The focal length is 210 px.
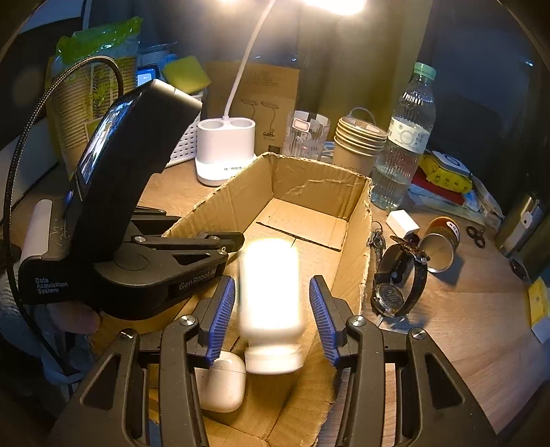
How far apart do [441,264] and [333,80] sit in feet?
1.25

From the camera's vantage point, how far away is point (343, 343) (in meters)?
0.07

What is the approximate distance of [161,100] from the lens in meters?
0.07

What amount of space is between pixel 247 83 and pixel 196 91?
0.266 feet

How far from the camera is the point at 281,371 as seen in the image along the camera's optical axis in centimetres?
9.0

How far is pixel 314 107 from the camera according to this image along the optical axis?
401 mm

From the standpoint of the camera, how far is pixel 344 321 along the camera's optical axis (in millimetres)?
77

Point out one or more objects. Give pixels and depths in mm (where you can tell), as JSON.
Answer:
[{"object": "glass", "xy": [309, 134]}, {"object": "tipped can", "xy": [440, 244], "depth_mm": 196}, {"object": "white earbud case", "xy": [222, 385], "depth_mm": 93}, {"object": "water bottle", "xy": [406, 144]}, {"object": "white bottle", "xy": [270, 299]}, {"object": "white block", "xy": [402, 222], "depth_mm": 254}]

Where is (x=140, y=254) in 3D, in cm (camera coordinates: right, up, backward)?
(-6.4, -1.5, -8.9)

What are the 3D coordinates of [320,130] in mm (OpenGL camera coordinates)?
(64, 123, -254)

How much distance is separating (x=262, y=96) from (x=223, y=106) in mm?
72

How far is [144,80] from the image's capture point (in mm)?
315

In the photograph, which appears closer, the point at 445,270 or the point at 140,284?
the point at 140,284

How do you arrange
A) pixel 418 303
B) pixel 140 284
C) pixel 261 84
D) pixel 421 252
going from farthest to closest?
pixel 261 84 > pixel 418 303 > pixel 421 252 > pixel 140 284

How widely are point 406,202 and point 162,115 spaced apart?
1.286ft

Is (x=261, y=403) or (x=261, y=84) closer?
(x=261, y=403)

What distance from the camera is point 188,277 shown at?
98 mm

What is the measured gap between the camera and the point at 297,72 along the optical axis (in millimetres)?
242
